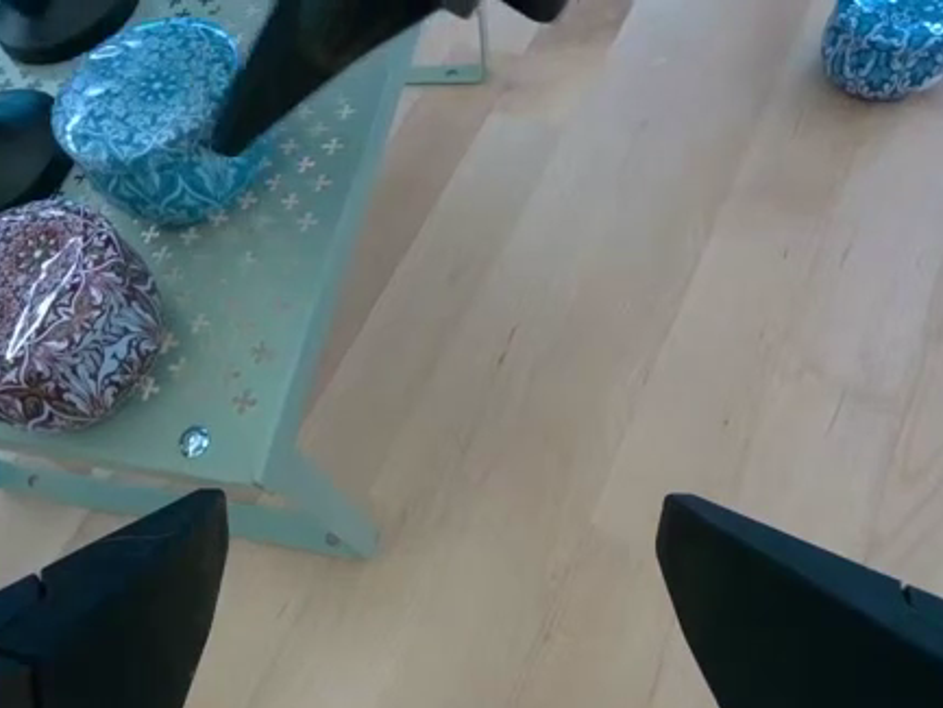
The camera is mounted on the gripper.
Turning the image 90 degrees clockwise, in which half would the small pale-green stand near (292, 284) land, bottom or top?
Top
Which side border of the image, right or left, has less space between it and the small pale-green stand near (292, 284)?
Left
